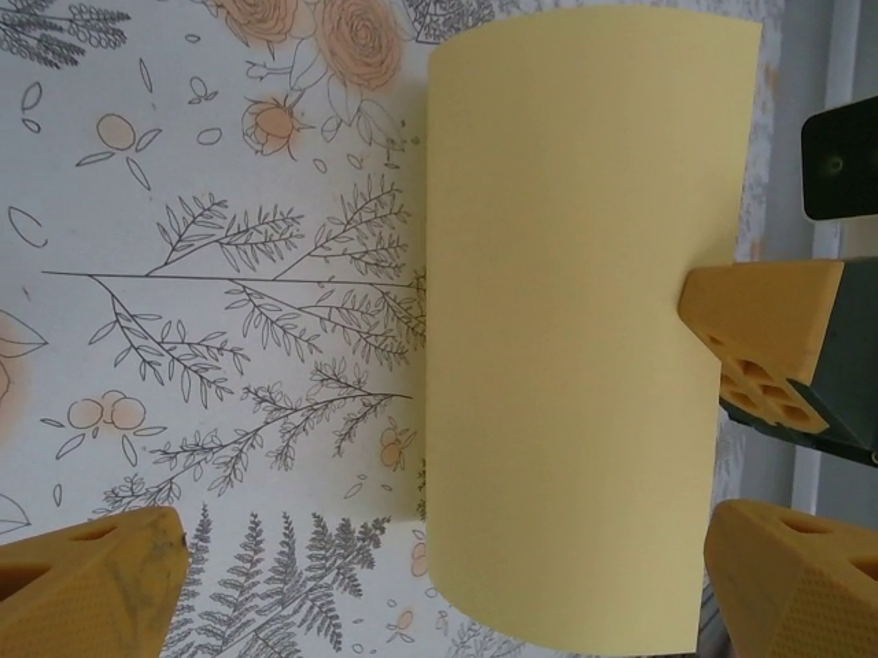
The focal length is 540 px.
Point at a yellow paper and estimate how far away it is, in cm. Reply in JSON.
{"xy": [590, 129], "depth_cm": 15.0}
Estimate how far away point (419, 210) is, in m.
0.23
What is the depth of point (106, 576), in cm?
7.4
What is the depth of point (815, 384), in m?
0.14
